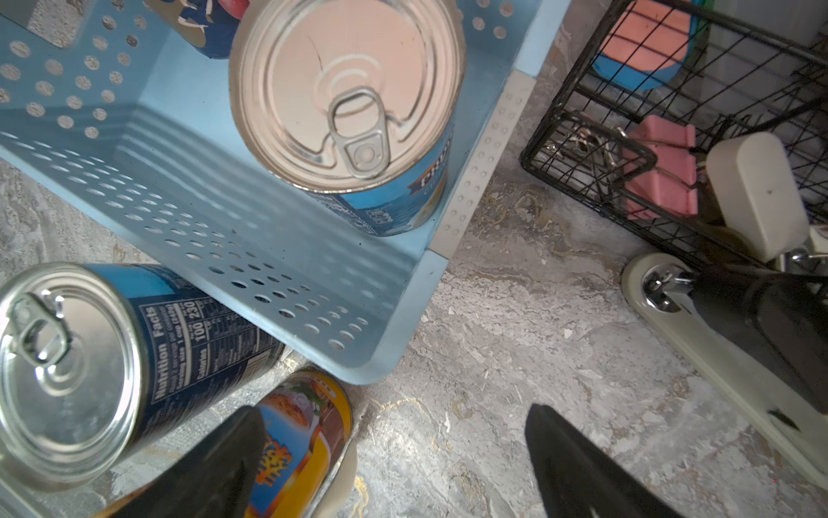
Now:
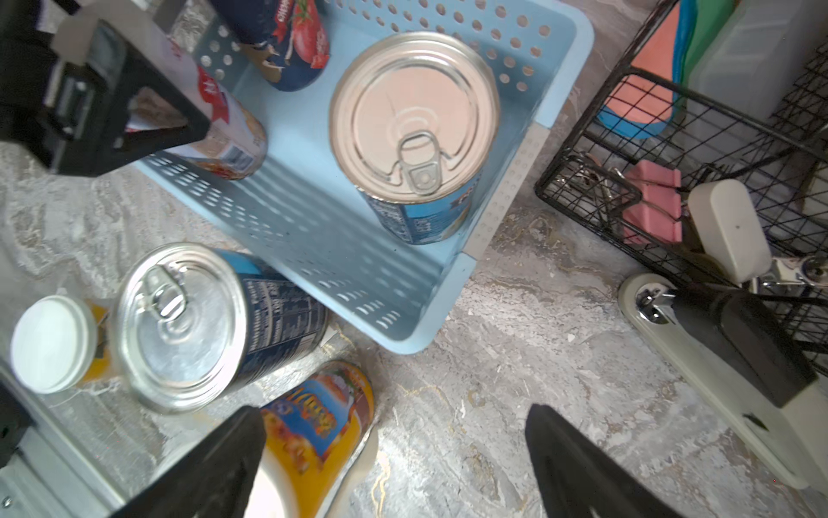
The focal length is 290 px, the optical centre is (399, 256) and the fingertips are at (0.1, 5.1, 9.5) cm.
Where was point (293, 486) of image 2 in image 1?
out of view
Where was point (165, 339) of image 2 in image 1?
[46, 390]
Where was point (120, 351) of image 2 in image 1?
out of view
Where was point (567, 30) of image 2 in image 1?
out of view
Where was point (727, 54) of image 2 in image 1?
out of view
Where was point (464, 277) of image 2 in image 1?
[433, 280]
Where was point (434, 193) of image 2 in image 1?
[380, 175]
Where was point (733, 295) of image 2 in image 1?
[772, 281]
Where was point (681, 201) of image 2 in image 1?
[696, 164]
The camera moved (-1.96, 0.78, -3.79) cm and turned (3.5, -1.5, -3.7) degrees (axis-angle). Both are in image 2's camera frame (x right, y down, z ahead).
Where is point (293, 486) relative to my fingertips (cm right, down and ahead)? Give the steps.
Match in image 1: out of view, so can't triangulate
Depth by eye ≈ 12.4 cm
Right of the camera ≈ -4.5 cm
Down from the camera ≈ 9.2 cm
Offset = (right, down, depth) − fingertips = (-4.5, 9.2, 12.4) − (0.1, 5.1, 9.5) = (-4.6, 4.1, 2.9) cm
Between the fingers? no
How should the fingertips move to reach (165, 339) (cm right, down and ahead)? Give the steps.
Match in image 1: (46, 390)
Lens distortion: small
With the camera's turn undone = (46, 390) rotated by (-3.5, 1.5, 3.7) degrees = (47, 384)
Disparity in x = 47 − 165 = -118 px
Pixels from centre = 47 − 399 = -352 px
Depth = (focal length × move right − pixels from centre × move ahead) ÷ disparity = (290 × (-1.96) − (-352) × (-3.79)) ÷ (-118) = (-568.4 − 1334.08) ÷ (-118) = -1902.48 ÷ (-118) = 16.1 cm
Right of the camera ≈ -13.0 cm
Down from the camera ≈ 4.3 cm
Offset = (right, down, depth) − fingertips = (-13.0, 4.3, 16.1) − (0.1, 5.1, 9.5) = (-13.1, -0.8, 6.6) cm
Between the fingers? no
